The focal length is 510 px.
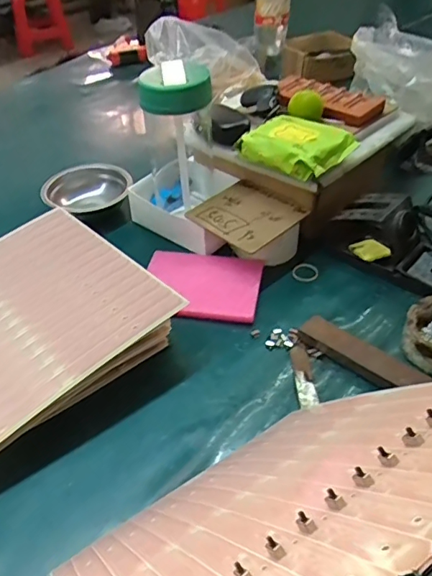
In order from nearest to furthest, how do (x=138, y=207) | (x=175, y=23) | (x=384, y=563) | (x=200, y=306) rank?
(x=384, y=563) < (x=200, y=306) < (x=138, y=207) < (x=175, y=23)

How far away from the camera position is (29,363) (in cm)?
45.9

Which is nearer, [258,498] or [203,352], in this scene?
[258,498]

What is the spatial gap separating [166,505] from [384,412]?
17.5 cm

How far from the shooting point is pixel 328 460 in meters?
0.28

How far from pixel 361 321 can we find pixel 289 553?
16.03 inches

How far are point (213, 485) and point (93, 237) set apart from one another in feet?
1.13

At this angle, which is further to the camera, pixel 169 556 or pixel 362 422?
pixel 362 422

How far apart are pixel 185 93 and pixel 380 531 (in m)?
0.53

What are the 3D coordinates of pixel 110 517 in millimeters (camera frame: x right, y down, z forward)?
(-86, 188, 400)

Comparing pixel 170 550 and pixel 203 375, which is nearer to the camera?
pixel 170 550

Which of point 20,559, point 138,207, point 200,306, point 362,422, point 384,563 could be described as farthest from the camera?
point 138,207

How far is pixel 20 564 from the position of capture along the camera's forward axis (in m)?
0.37

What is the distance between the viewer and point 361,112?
2.547 ft

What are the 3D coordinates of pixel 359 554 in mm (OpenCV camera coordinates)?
(50, 94, 178)

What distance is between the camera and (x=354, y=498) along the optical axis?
0.22m

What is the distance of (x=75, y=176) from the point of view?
2.636ft

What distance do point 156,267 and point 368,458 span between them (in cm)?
44.9

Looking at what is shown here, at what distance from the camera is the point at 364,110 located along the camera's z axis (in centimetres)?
77.1

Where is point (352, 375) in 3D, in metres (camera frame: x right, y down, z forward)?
(0.135, 0.088, 0.515)

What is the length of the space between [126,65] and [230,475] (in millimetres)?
1290

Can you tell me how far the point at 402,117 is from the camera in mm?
807

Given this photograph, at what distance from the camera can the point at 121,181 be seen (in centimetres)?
80.5
